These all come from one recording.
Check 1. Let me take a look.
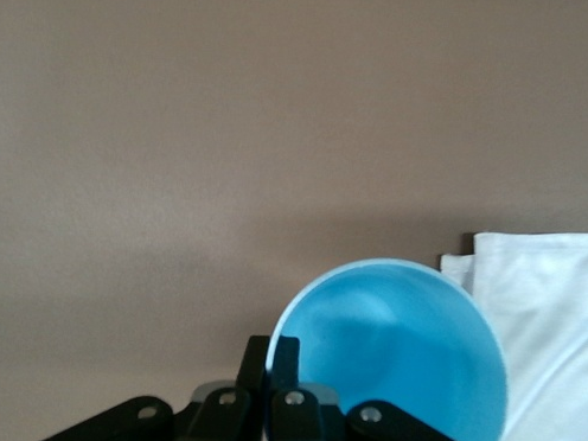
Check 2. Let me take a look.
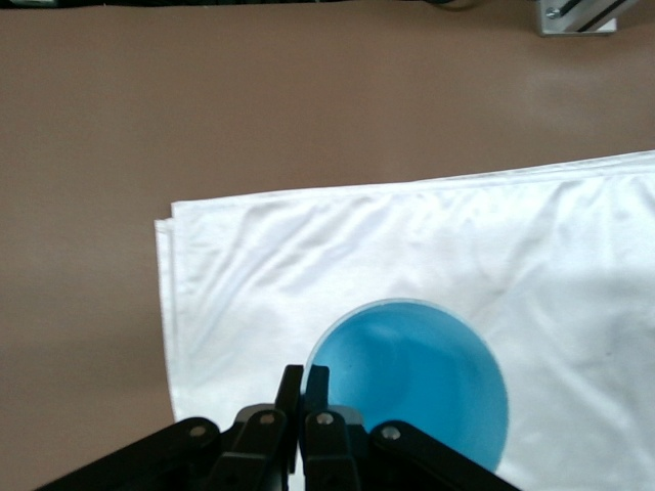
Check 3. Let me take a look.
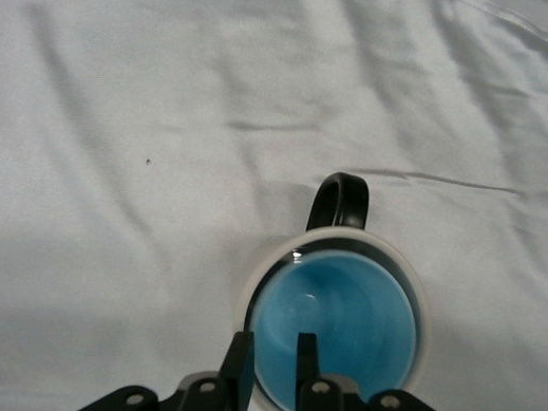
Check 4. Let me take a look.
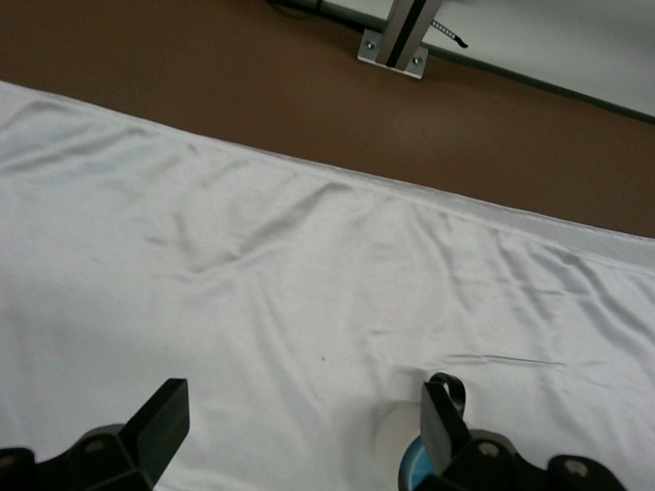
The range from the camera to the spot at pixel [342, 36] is 46.5cm.
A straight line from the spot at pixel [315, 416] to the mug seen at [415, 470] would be 12.1cm long.
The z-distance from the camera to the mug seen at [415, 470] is 31.1cm.
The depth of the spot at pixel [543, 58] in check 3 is 31.0cm.
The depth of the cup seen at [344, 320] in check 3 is 22.7cm.
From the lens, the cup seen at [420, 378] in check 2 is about 19.6cm away.
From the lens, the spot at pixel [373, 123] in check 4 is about 45.2cm away.
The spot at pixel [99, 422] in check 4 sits 37.5cm from the camera.
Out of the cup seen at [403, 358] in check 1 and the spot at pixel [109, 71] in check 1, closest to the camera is the cup seen at [403, 358] in check 1.
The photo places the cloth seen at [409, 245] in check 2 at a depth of 39.6cm.
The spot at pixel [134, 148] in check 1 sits 29.1cm from the camera.
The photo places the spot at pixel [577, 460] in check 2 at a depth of 41.1cm.
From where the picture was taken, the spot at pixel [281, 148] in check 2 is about 38.8cm away.
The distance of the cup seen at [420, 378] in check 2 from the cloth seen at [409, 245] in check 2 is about 21.4cm.
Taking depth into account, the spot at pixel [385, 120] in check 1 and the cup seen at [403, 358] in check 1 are 15.6cm apart.
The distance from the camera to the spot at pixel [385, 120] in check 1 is 29.2cm.
